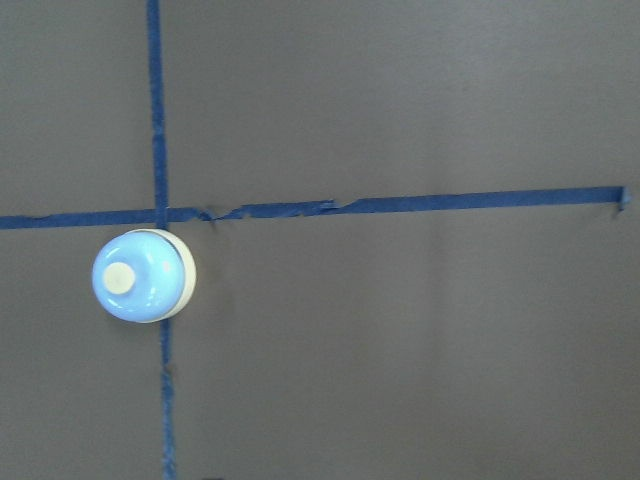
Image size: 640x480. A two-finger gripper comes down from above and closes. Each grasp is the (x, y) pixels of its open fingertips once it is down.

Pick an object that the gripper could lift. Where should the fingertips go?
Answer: [[146, 214], [157, 334]]

